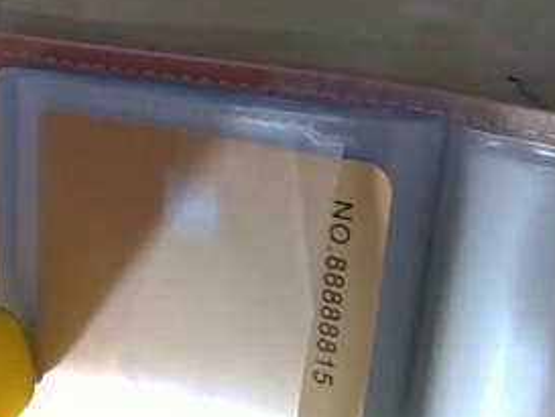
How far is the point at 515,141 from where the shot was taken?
0.297 ft

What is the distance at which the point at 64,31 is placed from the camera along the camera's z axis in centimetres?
12.5

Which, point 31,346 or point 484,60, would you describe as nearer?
point 484,60

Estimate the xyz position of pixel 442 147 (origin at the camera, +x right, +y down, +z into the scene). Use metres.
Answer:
(0.019, -0.007, 0.094)

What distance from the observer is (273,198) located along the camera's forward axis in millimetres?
100

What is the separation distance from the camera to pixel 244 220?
103 millimetres

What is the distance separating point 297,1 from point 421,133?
0.028 m

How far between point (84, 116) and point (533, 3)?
0.200 ft

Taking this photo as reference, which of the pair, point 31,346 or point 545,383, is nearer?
point 545,383

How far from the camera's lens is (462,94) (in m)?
0.102

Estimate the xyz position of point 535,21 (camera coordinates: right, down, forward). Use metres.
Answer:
(0.031, -0.022, 0.097)

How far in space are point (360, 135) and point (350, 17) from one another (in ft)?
0.068

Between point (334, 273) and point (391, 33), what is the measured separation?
3.2cm

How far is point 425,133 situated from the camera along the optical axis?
0.308 ft

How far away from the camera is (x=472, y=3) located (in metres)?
0.100

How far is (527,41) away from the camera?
0.322 feet

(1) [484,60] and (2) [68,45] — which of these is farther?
(2) [68,45]

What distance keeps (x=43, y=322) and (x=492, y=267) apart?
7.0 centimetres

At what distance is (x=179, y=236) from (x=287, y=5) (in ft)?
0.115

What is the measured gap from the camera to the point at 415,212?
0.313 feet

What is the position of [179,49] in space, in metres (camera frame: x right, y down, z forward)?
(-0.015, -0.024, 0.118)
